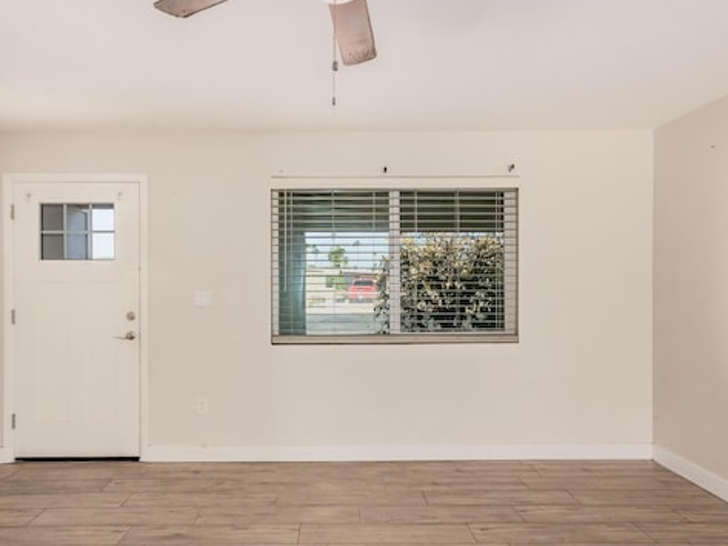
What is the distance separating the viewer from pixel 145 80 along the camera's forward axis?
2654mm

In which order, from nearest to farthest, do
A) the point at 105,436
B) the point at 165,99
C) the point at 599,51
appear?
the point at 599,51, the point at 165,99, the point at 105,436

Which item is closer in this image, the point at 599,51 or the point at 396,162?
the point at 599,51

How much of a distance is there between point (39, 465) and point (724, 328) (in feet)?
14.9

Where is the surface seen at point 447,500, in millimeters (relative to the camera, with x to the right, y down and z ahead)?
(482, 1334, 2920)

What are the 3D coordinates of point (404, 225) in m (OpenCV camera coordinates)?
(0.29, -0.35, 3.70)

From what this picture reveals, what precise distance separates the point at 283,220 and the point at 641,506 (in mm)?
2858

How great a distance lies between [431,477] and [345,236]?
176cm

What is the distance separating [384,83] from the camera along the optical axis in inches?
109

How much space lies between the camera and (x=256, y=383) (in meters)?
3.54

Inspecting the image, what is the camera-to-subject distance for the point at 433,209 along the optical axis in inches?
147

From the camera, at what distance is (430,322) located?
3.69 m

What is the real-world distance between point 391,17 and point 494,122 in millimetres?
1606

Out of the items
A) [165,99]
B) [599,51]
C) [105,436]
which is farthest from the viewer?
[105,436]

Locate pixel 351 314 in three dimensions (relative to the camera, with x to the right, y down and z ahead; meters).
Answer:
(-0.10, 0.31, 3.67)

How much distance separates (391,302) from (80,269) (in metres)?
2.25

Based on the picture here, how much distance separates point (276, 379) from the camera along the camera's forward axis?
3.55 meters

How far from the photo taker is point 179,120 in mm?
3321

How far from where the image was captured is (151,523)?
8.44 ft

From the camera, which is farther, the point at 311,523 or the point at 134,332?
the point at 134,332

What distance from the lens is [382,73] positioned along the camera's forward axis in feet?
8.62

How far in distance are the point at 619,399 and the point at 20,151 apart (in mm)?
4649

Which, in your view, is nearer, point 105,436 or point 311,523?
point 311,523
